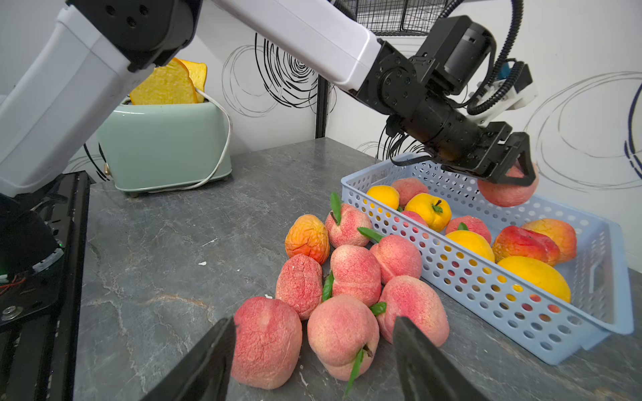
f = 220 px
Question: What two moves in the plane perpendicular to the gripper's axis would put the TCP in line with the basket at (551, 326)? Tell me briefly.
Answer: Shift 245 millimeters to the right and 126 millimeters down.

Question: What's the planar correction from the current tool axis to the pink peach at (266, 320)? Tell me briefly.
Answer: You'd move 44 millimeters to the left and 94 millimeters down.

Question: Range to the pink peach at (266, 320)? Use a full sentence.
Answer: The pink peach at (266, 320) has a depth from the camera of 203 millimeters.

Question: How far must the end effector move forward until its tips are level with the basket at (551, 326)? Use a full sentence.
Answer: The forward offset of the basket at (551, 326) from the gripper's fingertips along the gripper's axis is 92 millimeters.

